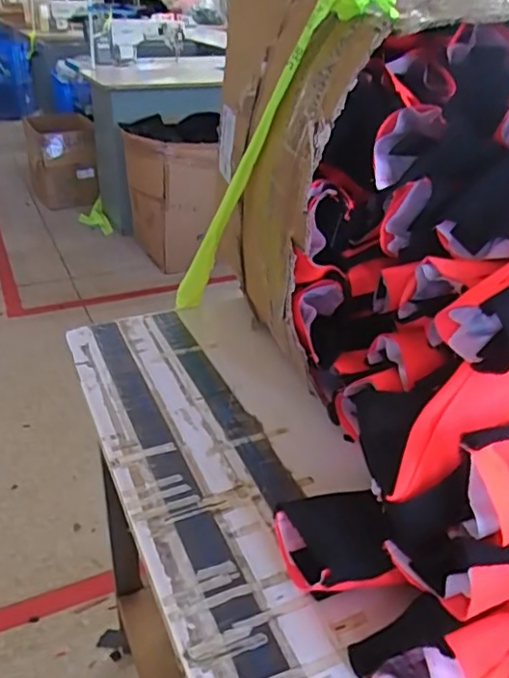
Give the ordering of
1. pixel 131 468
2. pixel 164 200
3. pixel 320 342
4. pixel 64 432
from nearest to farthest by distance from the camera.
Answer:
pixel 131 468, pixel 320 342, pixel 64 432, pixel 164 200

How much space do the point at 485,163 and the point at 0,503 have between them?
142.7 cm

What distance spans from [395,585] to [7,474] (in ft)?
4.553

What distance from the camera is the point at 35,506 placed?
1.552 metres

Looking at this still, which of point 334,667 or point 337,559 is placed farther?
point 337,559

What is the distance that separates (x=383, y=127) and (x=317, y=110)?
0.079m

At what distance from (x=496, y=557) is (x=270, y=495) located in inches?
9.73

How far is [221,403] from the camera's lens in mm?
744

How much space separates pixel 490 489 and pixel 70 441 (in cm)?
151.2

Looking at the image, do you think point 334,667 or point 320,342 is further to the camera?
point 320,342

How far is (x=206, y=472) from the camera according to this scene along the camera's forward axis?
645mm

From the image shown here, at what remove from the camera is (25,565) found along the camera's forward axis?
4.494ft

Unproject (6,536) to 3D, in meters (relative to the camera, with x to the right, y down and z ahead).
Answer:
(-0.605, 0.481, 1.465)

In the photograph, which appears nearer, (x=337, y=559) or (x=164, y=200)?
(x=337, y=559)

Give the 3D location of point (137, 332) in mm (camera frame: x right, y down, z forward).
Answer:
(-172, -10, 874)

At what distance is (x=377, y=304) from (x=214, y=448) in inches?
9.99

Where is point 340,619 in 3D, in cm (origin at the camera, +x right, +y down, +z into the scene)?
(7.2, 23.3, 50.0)

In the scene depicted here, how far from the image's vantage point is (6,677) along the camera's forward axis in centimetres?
117.6

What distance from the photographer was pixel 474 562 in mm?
420

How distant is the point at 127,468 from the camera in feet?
2.107

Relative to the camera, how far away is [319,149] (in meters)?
0.538

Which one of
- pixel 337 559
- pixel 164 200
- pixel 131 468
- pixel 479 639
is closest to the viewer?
pixel 479 639

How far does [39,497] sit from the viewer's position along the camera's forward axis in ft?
5.208
